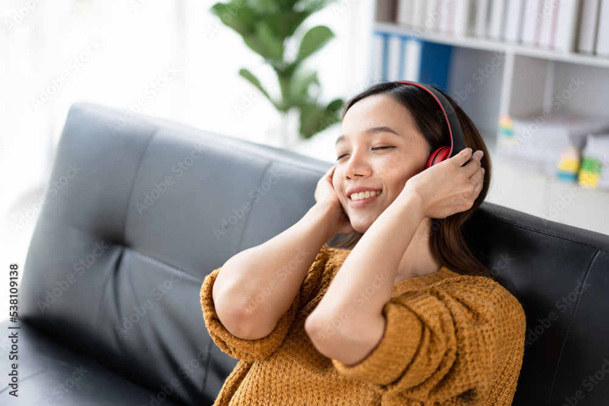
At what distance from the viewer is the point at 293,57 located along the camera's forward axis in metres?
2.61

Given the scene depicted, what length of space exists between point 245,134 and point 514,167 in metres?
1.69

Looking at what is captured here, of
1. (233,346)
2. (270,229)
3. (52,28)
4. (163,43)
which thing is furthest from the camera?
(163,43)

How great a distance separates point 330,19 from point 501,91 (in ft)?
3.92

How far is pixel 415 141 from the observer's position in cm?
106

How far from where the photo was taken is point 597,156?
205 centimetres

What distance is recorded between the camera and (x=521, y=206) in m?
2.36

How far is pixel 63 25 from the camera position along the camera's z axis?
95.3 inches

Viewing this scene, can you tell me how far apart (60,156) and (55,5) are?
1065 mm

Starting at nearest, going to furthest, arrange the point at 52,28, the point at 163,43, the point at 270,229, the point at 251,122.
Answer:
the point at 270,229, the point at 52,28, the point at 163,43, the point at 251,122

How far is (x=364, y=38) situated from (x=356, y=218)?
2480mm

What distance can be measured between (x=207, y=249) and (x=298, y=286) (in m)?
0.38

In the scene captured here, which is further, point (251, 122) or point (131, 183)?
point (251, 122)

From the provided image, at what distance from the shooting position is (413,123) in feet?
3.50

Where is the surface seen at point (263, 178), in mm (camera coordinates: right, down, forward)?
(-102, -60, 1327)

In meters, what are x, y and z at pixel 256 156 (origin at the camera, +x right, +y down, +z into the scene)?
(-0.12, -0.12, 1.38)

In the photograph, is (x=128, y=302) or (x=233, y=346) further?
(x=128, y=302)

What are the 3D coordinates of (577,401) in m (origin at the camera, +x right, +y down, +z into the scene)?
(0.47, 0.34, 0.93)

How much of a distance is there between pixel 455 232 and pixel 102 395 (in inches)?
37.3

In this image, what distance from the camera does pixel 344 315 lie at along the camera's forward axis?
2.73 feet

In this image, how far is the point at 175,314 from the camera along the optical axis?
4.49ft

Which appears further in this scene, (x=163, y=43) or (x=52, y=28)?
(x=163, y=43)

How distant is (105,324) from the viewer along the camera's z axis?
4.86ft
